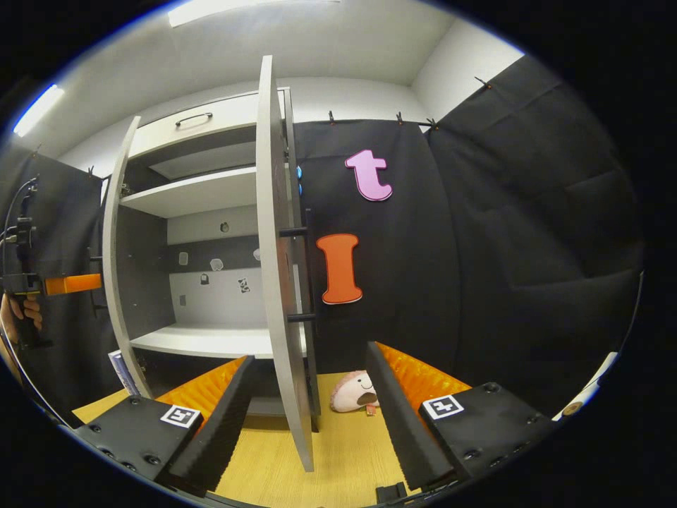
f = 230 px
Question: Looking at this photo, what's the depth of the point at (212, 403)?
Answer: 6.9 centimeters

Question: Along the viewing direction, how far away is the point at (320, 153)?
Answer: 67.1 centimeters

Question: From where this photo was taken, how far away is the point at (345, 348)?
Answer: 62.9 centimeters

